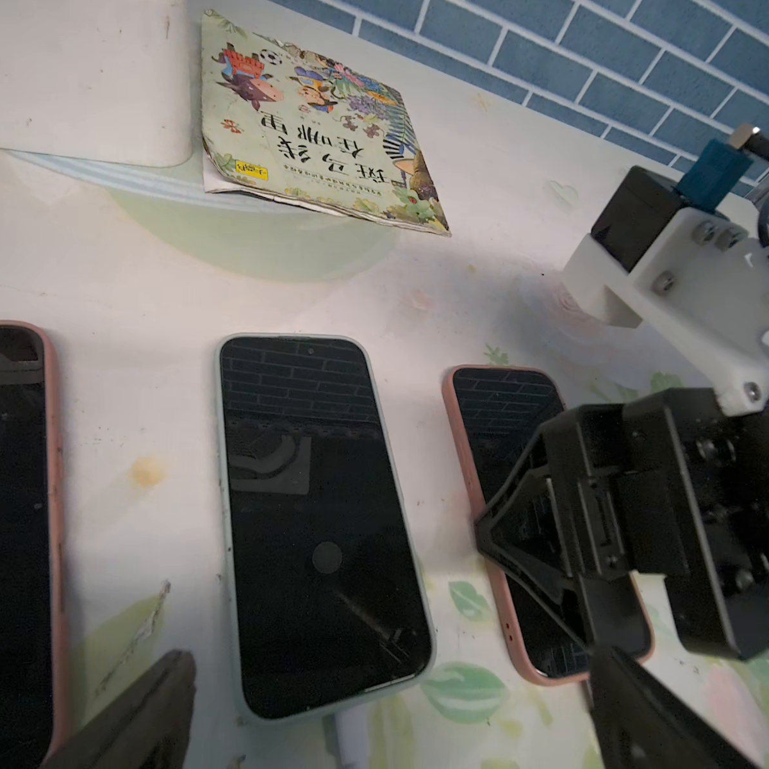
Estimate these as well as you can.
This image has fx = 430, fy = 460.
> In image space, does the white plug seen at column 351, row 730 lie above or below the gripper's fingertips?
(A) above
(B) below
B
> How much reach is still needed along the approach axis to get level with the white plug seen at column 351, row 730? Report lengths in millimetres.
23 millimetres
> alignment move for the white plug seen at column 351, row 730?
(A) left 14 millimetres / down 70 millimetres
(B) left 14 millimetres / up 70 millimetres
A
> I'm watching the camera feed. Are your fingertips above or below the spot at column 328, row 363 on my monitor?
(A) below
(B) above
A
